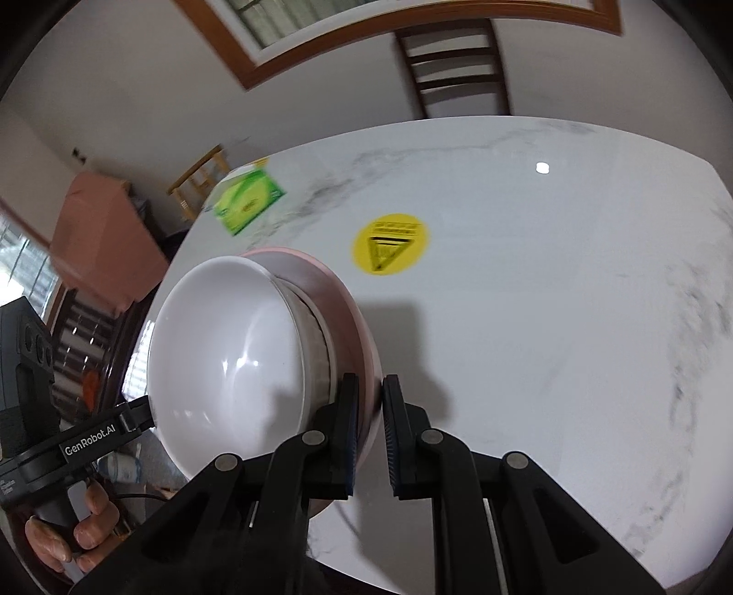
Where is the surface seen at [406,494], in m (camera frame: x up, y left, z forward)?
(-0.050, -0.011, 0.064)

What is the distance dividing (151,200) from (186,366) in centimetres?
250.3

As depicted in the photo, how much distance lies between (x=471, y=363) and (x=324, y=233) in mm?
281

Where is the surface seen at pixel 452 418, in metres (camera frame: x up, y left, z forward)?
(-0.097, -0.079, 0.235)

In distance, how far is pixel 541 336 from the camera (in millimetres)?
233

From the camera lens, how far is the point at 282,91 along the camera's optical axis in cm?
89.6

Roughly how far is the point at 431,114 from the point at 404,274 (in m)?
0.94

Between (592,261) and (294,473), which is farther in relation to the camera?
(592,261)

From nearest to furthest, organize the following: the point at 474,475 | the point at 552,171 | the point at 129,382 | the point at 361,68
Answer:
the point at 474,475 < the point at 552,171 < the point at 129,382 < the point at 361,68

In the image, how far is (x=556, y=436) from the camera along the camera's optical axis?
0.19m

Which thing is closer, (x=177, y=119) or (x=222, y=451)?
(x=222, y=451)

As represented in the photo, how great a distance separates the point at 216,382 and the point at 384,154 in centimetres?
45.6

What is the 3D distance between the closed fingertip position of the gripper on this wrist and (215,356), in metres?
0.10

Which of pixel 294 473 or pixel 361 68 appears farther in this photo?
pixel 361 68

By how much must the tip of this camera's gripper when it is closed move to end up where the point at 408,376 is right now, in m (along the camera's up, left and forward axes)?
(-0.028, -0.041, 0.140)

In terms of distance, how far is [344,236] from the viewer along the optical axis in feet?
1.27

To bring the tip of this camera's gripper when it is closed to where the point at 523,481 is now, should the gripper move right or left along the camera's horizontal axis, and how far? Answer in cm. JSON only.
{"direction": "right", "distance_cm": 4.0}

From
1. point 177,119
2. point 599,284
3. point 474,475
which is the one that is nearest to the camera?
point 474,475

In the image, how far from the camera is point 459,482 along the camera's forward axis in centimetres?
5.7

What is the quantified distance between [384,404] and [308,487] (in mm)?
48

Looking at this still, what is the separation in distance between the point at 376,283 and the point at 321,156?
37.2cm

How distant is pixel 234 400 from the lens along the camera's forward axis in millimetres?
155

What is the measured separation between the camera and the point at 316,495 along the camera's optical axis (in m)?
0.07

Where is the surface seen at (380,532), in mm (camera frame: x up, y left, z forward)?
(-210, -14, 207)

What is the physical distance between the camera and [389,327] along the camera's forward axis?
301 millimetres

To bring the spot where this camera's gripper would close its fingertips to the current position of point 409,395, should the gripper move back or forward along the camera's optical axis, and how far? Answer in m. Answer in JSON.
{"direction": "forward", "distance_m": 0.131}

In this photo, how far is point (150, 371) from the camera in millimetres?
126
